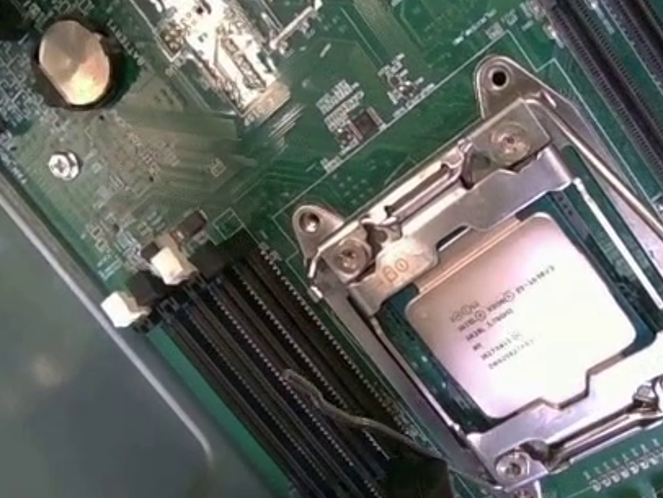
The surface at <369, 253> — depth?
[a] 16 cm [b] 8 cm
a
Say the depth of the cpu cover at pixel <480, 191>.
[a] 9 cm [b] 14 cm
b
What depth does the camera see the surface at <201, 46> at?
[a] 16 cm [b] 10 cm
a
checking depth order, the surface at <631, 239> or the surface at <258, 283> nearer the camera?
[a] the surface at <258, 283> [b] the surface at <631, 239>
b
what is distance of the surface at <655, 392> to the camera
[a] 7 cm [b] 15 cm [c] 3 cm [d] 31 cm
b
